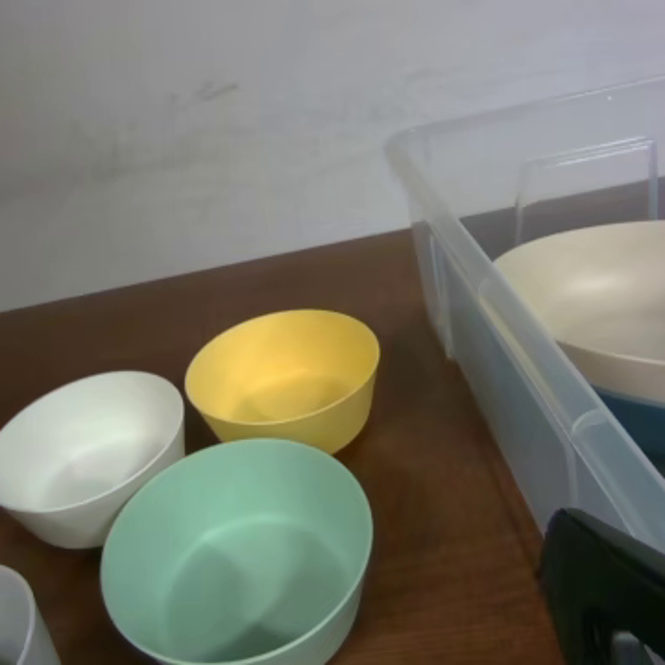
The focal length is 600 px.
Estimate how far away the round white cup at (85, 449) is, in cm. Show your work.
Real size ≈ 11.5 cm
Opposite edges: (21, 520), (153, 376)
Apparent size = √((153 - 21)² + (520 - 376)²) = 195 px
Distance = focal length · real size / apparent size = 600 · 11.5 / 195 = 35.4 cm
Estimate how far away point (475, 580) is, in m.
0.268
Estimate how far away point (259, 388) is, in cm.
42.0
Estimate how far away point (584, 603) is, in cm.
8.4
